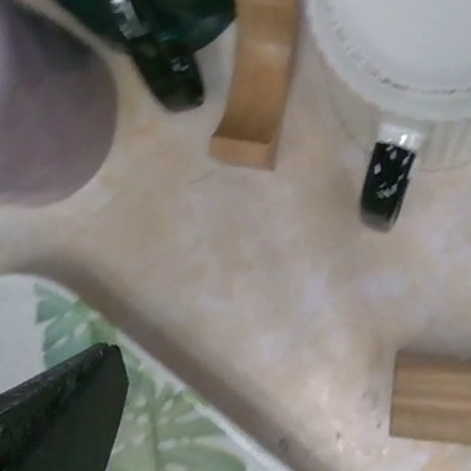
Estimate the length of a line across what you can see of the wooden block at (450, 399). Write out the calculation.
True span: about 3.3 cm
Endpoints: (446, 442), (455, 359)
Span in pixels = sqrt((455 - 446)^2 + (442 - 359)^2) = 83 px
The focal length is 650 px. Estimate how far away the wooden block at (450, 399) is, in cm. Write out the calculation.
Depth = focal length * true span / span in pixels = 650 * 3.3 / 83 = 25.8 cm
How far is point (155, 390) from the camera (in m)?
0.298
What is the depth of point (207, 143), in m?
0.298
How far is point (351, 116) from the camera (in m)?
0.248
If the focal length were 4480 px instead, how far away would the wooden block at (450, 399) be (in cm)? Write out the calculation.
Depth = focal length * true span / span in pixels = 4480 * 3.3 / 83 = 178.1 cm
